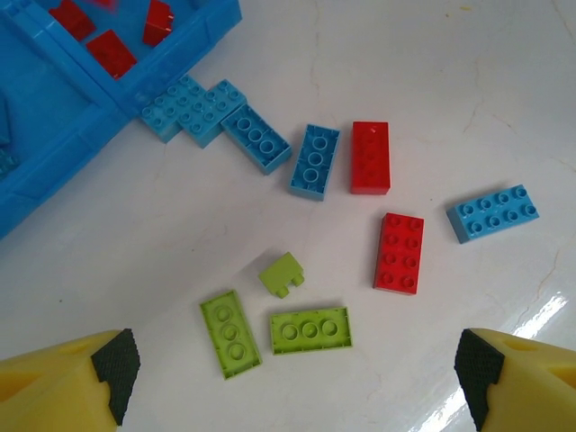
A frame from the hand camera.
the lime green lego at pixel column 229, row 328 end-to-end length: 6.3 centimetres
the lime green lego at pixel column 229, row 328 vs the small red lego at pixel column 160, row 17 farther: The small red lego
width of the lime green lego at pixel column 229, row 328 in scene: 3.1 centimetres
Euclidean the lime green lego at pixel column 229, row 328–the small red lego at pixel column 160, row 17: 31.5 centimetres
